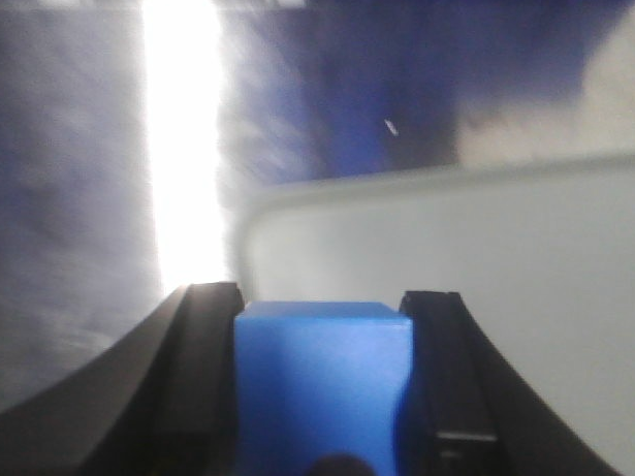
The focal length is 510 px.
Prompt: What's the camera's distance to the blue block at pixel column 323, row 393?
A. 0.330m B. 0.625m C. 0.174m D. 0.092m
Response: D

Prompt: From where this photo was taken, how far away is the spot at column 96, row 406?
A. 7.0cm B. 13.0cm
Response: A

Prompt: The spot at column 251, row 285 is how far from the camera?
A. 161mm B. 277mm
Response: B

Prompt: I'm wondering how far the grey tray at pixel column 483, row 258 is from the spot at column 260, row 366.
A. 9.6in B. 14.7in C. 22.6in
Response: A

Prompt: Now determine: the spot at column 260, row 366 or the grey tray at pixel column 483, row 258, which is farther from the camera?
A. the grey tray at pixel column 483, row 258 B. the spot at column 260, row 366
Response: A

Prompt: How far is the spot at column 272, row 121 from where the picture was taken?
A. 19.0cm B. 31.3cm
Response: B

